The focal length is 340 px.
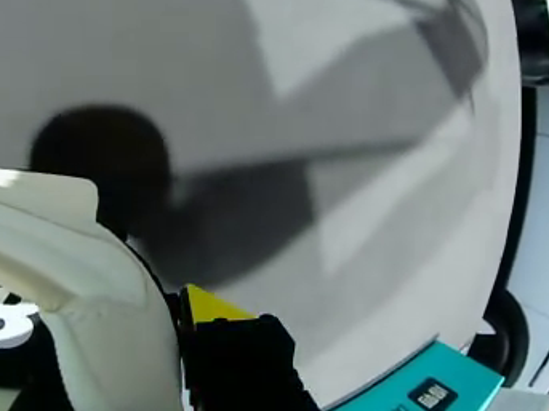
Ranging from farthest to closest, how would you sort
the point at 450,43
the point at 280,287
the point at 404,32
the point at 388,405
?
the point at 388,405
the point at 450,43
the point at 404,32
the point at 280,287

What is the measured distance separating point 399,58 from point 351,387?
0.34 meters

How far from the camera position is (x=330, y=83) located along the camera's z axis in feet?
0.71

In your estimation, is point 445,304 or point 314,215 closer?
point 314,215

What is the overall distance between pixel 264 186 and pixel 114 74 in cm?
10.8

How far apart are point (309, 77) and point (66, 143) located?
0.494ft

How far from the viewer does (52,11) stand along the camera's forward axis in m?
0.12

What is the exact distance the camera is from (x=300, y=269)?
0.24 m

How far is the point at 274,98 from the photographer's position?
195mm

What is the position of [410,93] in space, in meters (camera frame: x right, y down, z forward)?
(0.125, -0.091, 0.272)

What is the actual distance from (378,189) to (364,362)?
0.20 metres

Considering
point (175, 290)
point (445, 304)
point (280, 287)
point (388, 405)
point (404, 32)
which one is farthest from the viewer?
point (445, 304)

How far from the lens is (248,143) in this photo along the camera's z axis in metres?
0.19

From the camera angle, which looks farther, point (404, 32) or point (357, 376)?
point (357, 376)

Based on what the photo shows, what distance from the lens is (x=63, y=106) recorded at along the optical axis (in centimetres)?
13.2

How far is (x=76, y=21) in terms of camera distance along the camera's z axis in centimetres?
12.4

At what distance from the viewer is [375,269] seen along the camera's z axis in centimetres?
29.5

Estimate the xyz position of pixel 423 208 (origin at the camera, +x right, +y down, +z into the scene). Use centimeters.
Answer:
(15.2, 0.7, 32.0)

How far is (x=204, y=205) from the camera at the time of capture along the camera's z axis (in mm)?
186

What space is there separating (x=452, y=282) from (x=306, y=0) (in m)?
0.41

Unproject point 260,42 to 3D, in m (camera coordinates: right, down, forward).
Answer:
(-0.005, -0.094, 0.182)

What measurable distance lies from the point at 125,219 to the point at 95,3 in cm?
11.4
